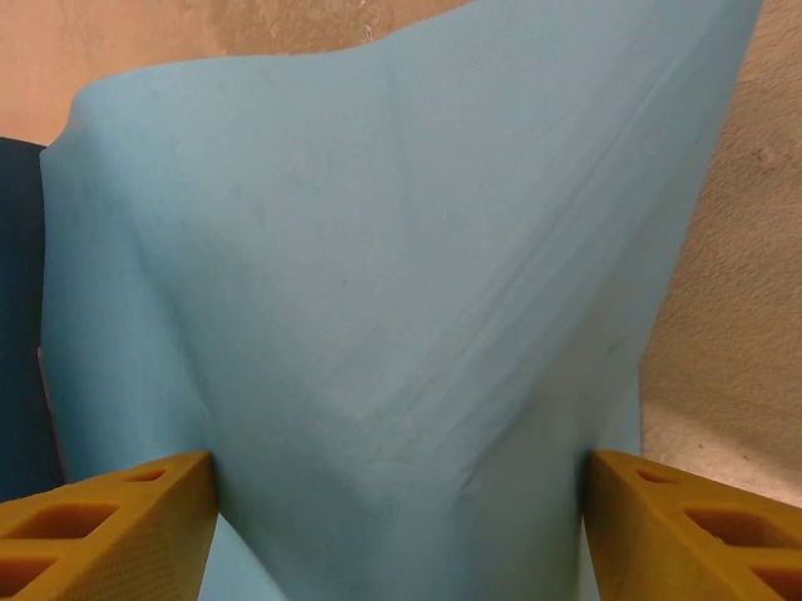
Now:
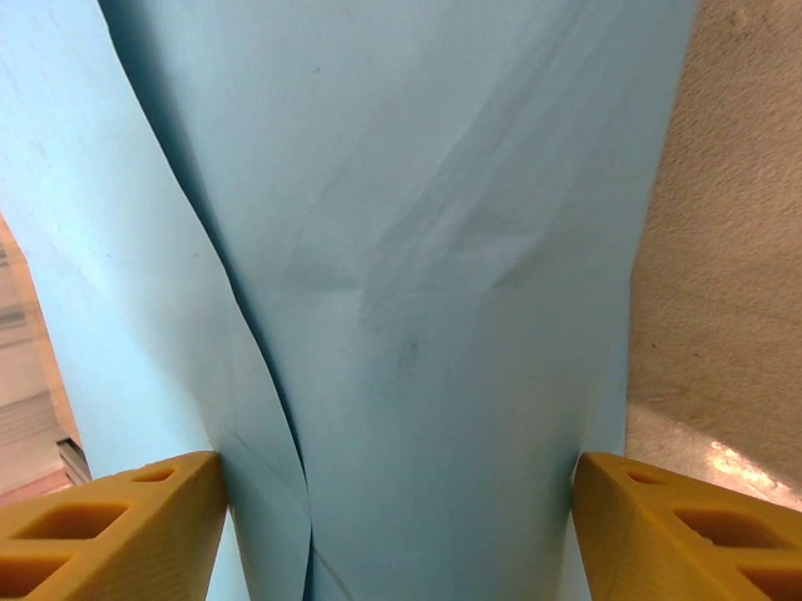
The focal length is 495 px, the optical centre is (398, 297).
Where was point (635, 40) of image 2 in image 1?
[672, 171]
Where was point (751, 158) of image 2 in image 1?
[786, 277]
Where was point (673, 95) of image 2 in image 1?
[706, 217]
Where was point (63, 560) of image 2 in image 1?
on the gripper
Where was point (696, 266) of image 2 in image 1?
[737, 373]
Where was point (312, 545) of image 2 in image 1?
out of view
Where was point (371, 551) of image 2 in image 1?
out of view
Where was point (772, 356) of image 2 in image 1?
out of view
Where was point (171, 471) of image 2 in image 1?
on the gripper
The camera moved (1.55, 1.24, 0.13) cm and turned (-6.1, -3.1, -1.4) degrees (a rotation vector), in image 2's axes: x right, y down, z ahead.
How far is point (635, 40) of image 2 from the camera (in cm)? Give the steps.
In image 1: (672, 171)
Lens distortion: small
With the camera's turn undone = (672, 171) rotated by (6.1, 3.1, 1.4) degrees = (722, 115)
Parallax in x = 722 - 635 = 87 px
Pixels from centre = 722 - 398 = 324 px
Depth = (focal length * move right - pixels from centre * move ahead) / parallax = (495 * 1.55 - 324 * 0.13) / 87 = (767.25 - 42.12) / 87 = 725.13 / 87 = 8.3 cm
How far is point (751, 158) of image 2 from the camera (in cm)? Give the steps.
In image 1: (786, 277)
Lens distortion: small
With the camera's turn undone = (786, 277) rotated by (6.1, 3.1, 1.4) degrees = (836, 232)
Parallax in x = 836 - 751 = 85 px
Pixels from centre = 836 - 398 = 438 px
Depth = (focal length * move right - pixels from centre * move ahead) / parallax = (495 * 1.55 - 438 * 0.13) / 85 = (767.25 - 56.94) / 85 = 710.31 / 85 = 8.4 cm
